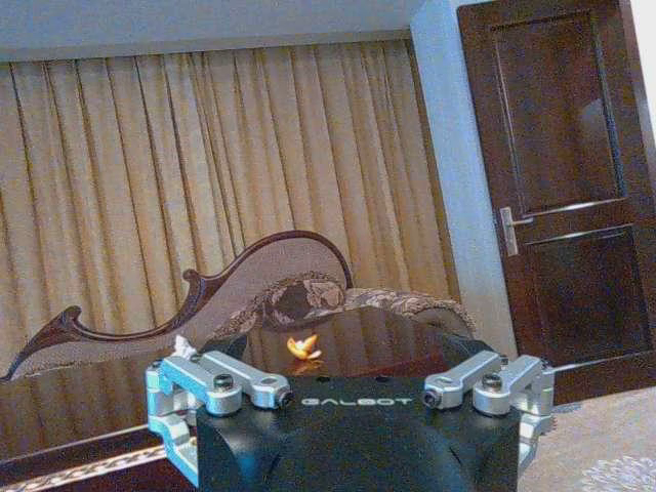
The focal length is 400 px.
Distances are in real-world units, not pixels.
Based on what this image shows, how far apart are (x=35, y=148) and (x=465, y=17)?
2.490 metres

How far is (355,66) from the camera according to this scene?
283.7 cm

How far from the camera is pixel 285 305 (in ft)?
5.935

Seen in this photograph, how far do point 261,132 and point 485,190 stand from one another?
1.465 meters

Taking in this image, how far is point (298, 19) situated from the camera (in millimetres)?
2333

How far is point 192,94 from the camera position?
99.05 inches

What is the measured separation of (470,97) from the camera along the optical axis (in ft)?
6.622

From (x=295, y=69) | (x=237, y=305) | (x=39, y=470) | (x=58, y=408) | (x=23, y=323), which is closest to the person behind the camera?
(x=39, y=470)

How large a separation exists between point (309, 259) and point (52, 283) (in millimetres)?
1556

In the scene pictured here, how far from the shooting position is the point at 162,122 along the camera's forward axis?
2.490 m

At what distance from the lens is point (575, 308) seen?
197.3 cm

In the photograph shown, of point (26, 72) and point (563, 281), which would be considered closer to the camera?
point (563, 281)

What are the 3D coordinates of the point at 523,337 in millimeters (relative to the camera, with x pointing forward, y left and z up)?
(1982, -988, -442)

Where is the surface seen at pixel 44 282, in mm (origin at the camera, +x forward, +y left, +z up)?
(2349, 1654, -199)

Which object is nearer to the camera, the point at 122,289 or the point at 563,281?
the point at 563,281

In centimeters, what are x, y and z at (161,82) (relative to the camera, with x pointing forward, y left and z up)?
(250.5, 102.3, 104.6)

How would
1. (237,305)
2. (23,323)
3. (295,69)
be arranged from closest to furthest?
1. (237,305)
2. (23,323)
3. (295,69)

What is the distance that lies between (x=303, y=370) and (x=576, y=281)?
6.246ft

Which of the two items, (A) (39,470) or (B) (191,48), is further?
(B) (191,48)

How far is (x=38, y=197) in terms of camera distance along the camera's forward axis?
2.337m

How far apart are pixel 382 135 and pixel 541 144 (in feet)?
3.737

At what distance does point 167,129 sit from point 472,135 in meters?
1.799

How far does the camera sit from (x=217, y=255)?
8.204ft
